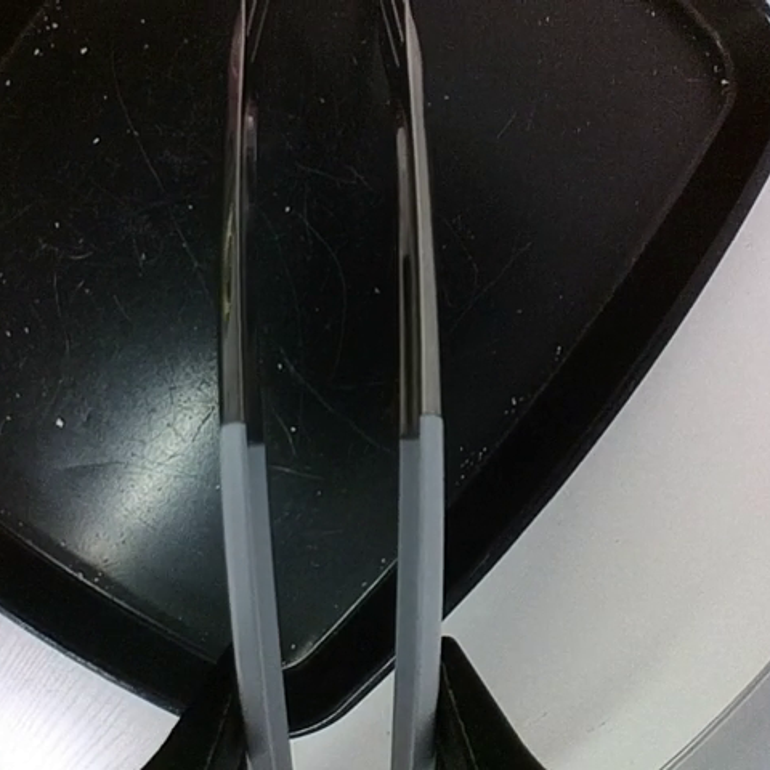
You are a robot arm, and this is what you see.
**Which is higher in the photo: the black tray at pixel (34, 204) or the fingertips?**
The black tray at pixel (34, 204).

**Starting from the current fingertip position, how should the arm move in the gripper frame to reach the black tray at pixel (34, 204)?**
9.6 cm left, 7.4 cm up, 9.9 cm forward.

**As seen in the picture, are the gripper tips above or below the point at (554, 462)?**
Below.

